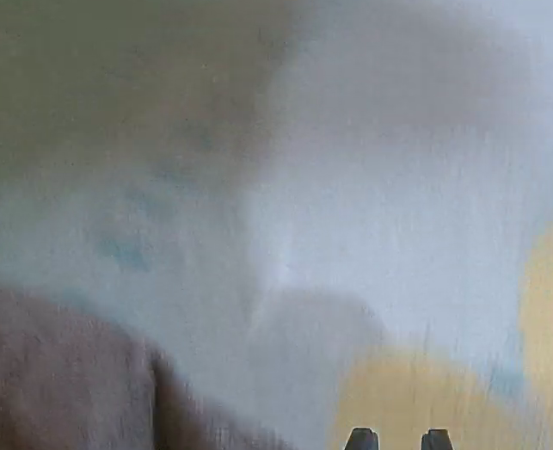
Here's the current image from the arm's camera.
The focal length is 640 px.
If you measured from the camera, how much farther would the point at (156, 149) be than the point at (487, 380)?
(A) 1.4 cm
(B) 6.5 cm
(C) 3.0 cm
B
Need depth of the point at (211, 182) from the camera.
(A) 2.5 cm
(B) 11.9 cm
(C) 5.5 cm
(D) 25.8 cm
D
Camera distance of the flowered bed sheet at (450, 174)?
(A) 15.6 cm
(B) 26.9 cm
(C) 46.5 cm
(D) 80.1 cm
B
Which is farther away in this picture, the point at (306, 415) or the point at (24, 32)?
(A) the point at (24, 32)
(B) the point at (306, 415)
A
